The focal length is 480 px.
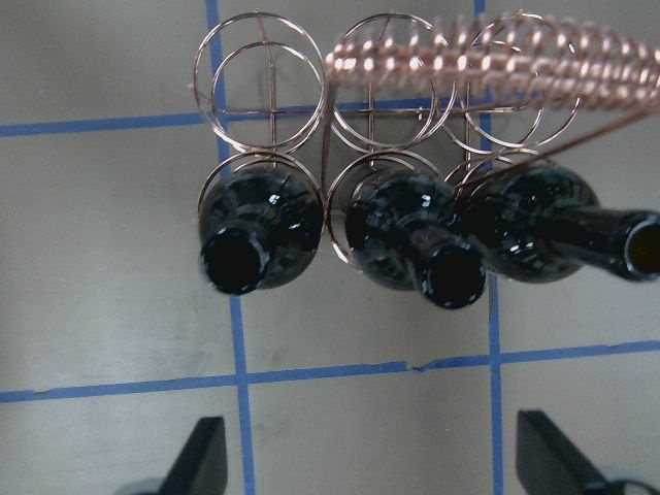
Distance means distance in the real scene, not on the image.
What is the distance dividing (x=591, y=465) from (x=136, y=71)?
43.8 cm

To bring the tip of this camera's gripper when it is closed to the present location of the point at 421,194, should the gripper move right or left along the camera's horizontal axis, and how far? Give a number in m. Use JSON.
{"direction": "right", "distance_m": 0.038}

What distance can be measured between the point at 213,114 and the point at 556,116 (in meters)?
0.309

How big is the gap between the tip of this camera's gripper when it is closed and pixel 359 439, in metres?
0.322

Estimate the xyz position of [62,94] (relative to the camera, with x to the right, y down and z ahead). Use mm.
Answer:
(-237, -135, 421)

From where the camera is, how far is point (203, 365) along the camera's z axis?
17.53 inches

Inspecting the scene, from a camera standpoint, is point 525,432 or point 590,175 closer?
point 525,432

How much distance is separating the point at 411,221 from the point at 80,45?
0.350 meters

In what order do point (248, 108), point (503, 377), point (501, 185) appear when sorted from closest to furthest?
point (501, 185) < point (248, 108) < point (503, 377)

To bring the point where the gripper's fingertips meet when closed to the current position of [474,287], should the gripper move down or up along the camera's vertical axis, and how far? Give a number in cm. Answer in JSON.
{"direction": "up", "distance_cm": 4.2}

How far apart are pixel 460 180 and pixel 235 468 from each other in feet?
1.117

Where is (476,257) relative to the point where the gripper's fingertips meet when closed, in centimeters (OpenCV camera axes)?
(4.5, -5.4, 2.7)

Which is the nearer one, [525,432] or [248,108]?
[525,432]

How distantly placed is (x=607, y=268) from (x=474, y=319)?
25.7 cm

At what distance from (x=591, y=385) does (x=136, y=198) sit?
46.2 cm

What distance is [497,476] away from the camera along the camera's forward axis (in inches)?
18.32

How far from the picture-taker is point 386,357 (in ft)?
1.480

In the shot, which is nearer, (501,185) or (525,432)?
(525,432)

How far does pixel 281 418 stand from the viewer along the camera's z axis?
45.2cm

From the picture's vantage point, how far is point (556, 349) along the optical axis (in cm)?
45.7

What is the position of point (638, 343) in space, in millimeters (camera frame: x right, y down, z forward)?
(295, 93, 460)

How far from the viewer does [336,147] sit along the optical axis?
0.432 meters

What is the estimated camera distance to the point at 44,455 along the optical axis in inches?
17.57

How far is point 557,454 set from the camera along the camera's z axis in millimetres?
118

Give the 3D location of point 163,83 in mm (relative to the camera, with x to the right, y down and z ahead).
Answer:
(-149, -145, 423)

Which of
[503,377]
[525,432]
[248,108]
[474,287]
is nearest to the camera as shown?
[525,432]

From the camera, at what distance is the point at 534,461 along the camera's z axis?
13.2 centimetres
